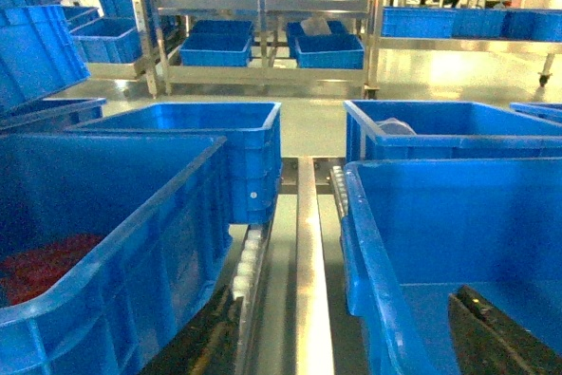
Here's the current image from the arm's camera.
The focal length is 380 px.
### Give a pixel on a metal roller track, and its distance along the optical axis in millimeters. If it isn't there, say "none".
<309, 265>, 547 millimeters

